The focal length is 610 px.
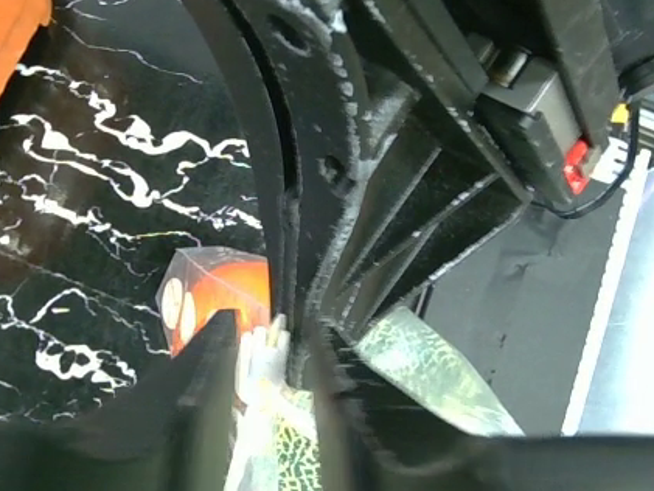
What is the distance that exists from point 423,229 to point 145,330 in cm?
31.1

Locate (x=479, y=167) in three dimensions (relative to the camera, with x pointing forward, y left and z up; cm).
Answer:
(14.1, -3.4, 1.8)

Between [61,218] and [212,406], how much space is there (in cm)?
37.1

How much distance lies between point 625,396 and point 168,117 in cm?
39.1

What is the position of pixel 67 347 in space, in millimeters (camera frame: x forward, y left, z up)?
(405, 179, -70)

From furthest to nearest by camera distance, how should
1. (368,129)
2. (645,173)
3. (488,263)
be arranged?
(645,173), (488,263), (368,129)

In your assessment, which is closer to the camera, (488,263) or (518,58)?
(518,58)

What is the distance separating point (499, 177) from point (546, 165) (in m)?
0.01

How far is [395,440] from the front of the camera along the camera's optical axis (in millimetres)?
76

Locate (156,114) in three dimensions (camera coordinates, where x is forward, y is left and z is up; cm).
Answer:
(44.2, 12.7, 9.8)

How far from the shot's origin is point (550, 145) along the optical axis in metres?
0.13

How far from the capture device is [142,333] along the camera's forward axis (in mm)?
414

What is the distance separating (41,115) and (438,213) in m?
0.38

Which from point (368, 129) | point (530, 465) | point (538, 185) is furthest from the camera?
point (538, 185)

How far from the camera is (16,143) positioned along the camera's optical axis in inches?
16.71

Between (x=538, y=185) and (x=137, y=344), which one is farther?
(x=137, y=344)

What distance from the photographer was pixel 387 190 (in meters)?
0.14

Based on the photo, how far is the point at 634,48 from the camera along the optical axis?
1.161 ft

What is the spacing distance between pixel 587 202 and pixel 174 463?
462 millimetres

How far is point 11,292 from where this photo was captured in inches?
15.98

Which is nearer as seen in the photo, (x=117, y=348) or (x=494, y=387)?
(x=117, y=348)

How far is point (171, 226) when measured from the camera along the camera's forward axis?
0.43 m

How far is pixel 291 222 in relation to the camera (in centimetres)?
13.8
